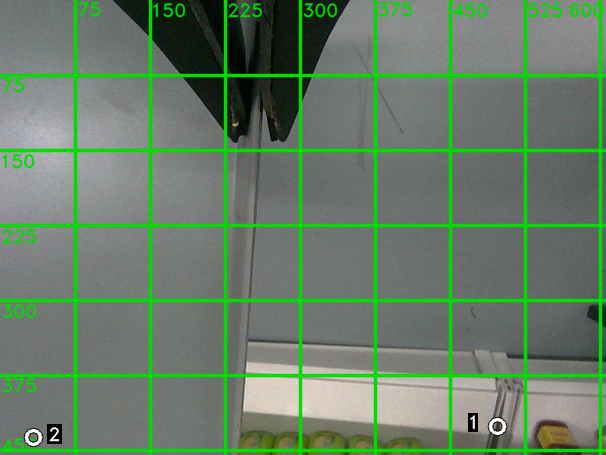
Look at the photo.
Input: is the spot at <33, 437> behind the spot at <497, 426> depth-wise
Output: Nope
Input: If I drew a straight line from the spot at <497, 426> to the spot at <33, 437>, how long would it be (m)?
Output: ~1.127 m
